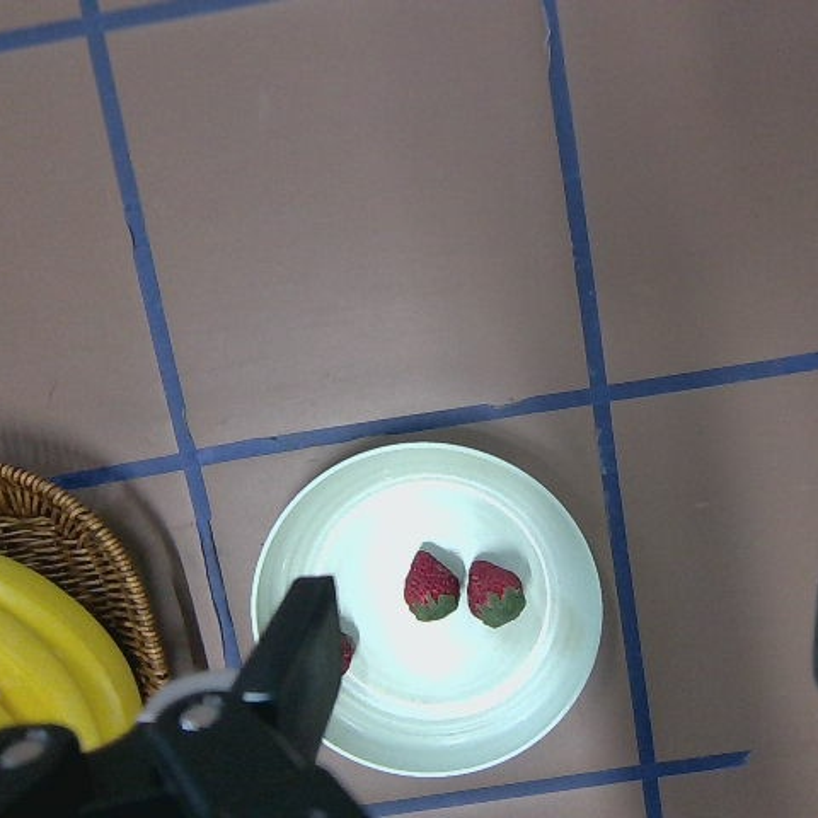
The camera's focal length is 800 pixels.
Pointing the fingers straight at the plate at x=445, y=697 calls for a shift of 7 centimetres to the left and 22 centimetres down.
